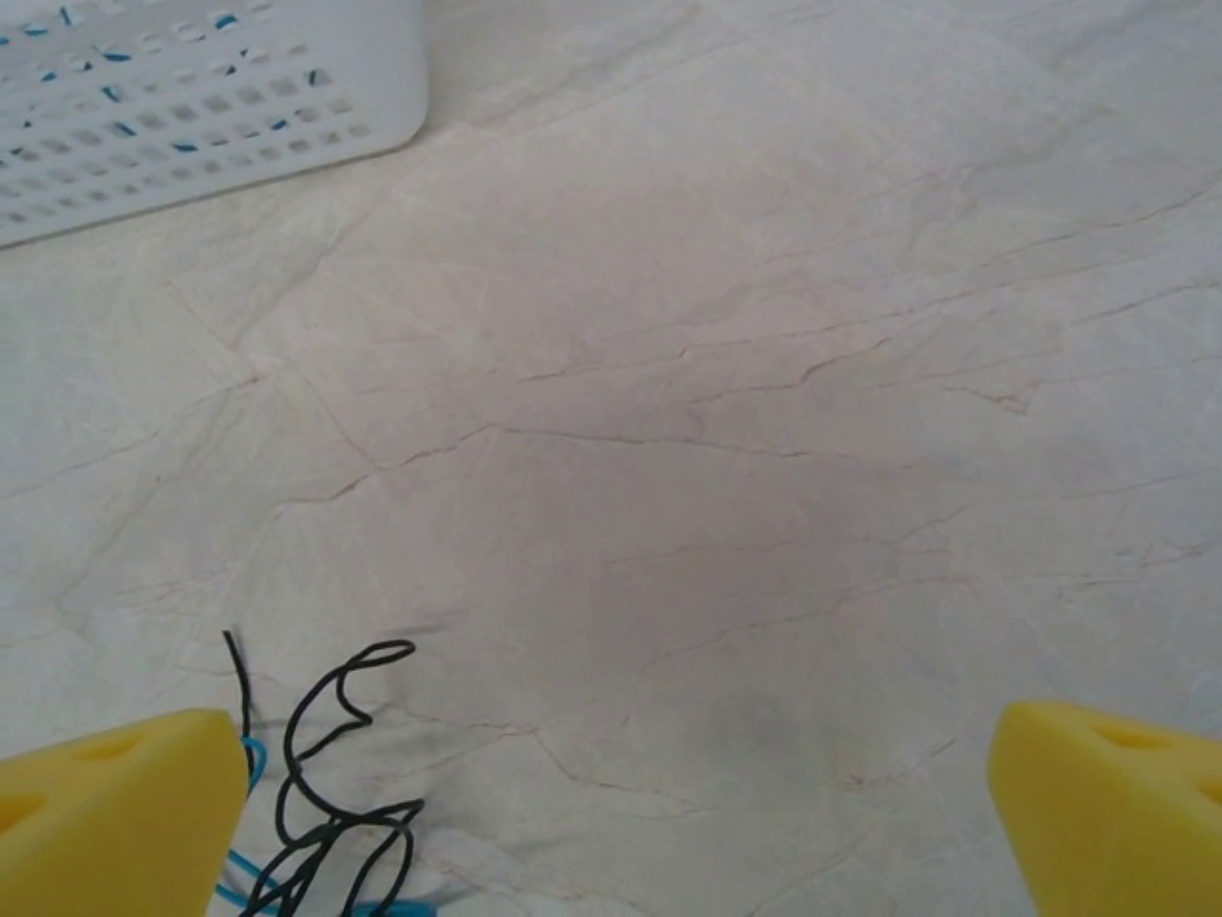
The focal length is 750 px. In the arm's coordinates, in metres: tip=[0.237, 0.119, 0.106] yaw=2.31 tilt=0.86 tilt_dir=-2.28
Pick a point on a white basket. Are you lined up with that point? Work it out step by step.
White basket: pixel (138, 104)
Where the gripper would land if lowered vertically: (673, 758)
Offset right in the picture ≈ -0.137 m
Offset up in the picture ≈ 0.172 m
Picture right, in the arm's axes = (cos(yaw), sin(yaw)) = (cos(2.31), sin(2.31)) = (-0.674, 0.739)
Picture up, in the arm's axes = (-sin(yaw), cos(yaw)) = (-0.739, -0.674)
Move = offset right * picture right + offset up * picture up = -0.137 * (-0.674, 0.739) + 0.172 * (-0.739, -0.674) = (-0.035, -0.217) m
Goal = tip + move = (0.237, 0.119) + (-0.035, -0.217) = (0.202, -0.098) m
Length of the move = sqrt((-0.035)^2 + (-0.217)^2) = 0.220 m
Lined up (within 0.02 m)? 0.220 >= 0.02, so no
